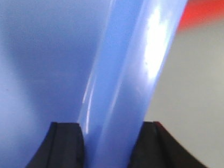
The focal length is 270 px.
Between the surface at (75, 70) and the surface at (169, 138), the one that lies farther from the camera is the surface at (75, 70).
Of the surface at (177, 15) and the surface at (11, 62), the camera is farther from the surface at (11, 62).
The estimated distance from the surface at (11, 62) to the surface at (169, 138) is 4.0 inches.
